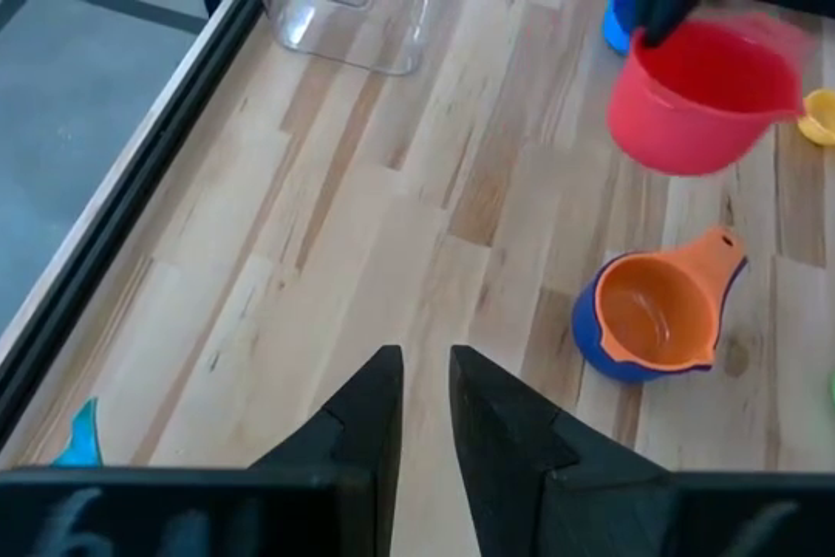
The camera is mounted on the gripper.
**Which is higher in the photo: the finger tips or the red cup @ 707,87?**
the red cup @ 707,87

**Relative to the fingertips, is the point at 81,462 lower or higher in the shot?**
lower

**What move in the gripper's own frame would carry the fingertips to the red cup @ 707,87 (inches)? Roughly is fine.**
6 in to the right, 2 in up, 7 in forward

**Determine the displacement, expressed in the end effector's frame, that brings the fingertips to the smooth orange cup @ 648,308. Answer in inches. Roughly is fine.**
7 in to the right, 4 in down, 10 in forward

